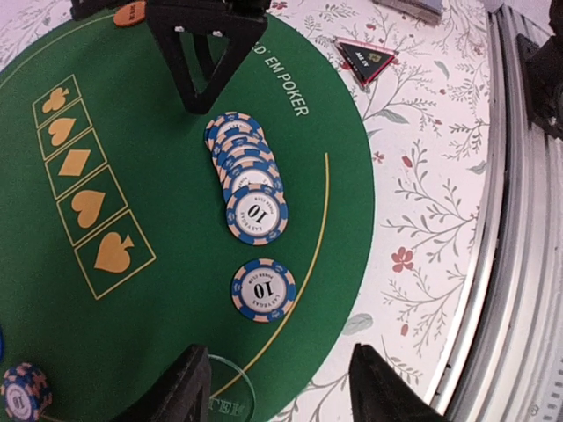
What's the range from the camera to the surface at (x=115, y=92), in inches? 9.1 in
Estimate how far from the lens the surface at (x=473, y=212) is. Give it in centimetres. 21.1 cm
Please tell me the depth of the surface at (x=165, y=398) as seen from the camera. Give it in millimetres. 60 mm
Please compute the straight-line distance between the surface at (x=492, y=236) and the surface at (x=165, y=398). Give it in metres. 0.256 m
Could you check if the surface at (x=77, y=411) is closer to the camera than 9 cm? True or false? false
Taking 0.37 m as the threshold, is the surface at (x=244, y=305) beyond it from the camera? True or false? false
